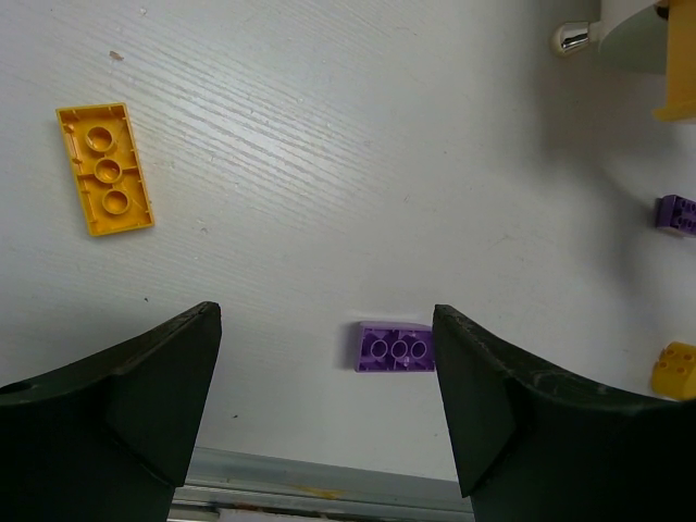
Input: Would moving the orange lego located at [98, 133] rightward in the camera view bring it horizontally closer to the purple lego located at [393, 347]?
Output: Yes
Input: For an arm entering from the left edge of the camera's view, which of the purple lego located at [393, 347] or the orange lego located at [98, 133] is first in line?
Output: The orange lego
